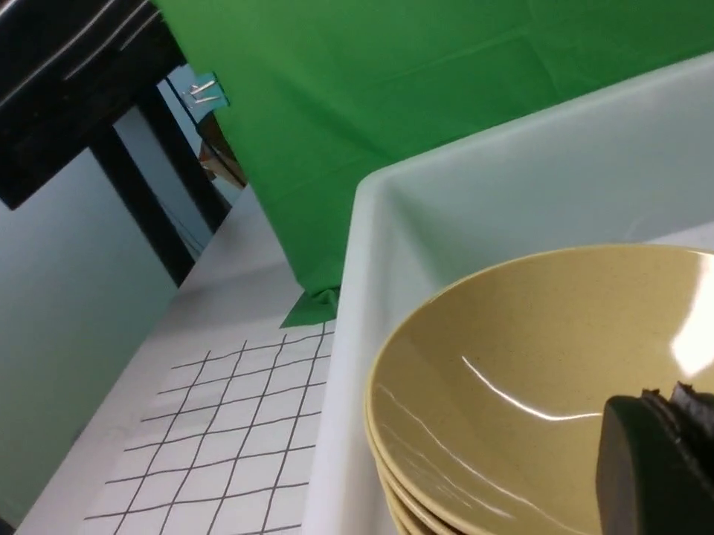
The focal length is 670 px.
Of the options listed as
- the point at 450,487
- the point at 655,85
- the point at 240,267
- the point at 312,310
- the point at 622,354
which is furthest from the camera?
the point at 240,267

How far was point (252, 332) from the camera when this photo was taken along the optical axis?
2.537ft

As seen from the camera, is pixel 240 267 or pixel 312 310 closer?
pixel 312 310

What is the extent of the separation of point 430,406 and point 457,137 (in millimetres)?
362

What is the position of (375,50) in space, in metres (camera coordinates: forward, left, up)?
(0.609, -0.017, 0.196)

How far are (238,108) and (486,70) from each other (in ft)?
0.79

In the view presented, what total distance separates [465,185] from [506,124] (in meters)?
0.07

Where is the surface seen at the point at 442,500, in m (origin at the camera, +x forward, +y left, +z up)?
(0.267, -0.034, -0.093)

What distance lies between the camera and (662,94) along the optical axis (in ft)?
1.83

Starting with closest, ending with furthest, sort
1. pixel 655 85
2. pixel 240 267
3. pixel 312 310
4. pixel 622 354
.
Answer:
pixel 622 354 → pixel 655 85 → pixel 312 310 → pixel 240 267

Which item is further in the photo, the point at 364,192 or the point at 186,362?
the point at 186,362

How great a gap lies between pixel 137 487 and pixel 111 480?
0.135 feet

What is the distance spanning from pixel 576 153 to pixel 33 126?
565mm

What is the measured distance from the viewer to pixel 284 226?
2.373ft

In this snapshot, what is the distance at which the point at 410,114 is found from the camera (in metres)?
0.64

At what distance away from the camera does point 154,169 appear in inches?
50.33

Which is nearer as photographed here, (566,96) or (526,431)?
(526,431)

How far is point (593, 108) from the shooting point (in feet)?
1.88

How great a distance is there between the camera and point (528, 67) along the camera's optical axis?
0.59 metres

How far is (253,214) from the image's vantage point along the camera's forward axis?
3.564 feet

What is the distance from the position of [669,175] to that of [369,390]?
0.41 m

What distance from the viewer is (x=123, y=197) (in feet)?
3.67

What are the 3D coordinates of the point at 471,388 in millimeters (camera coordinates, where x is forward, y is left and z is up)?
(366, -63, -67)
